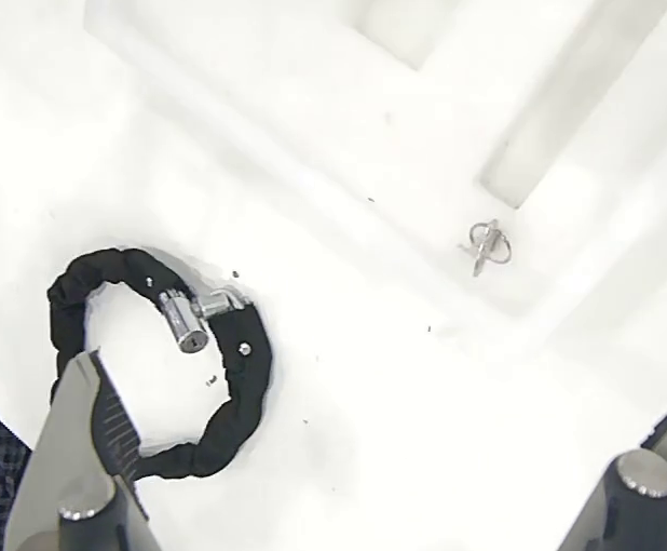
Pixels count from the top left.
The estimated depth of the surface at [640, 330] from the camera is 23.4 cm.
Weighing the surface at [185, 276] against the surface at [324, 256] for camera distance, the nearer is the surface at [324, 256].
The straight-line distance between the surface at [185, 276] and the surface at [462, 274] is 19.3 cm.
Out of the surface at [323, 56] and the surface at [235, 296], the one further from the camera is the surface at [235, 296].
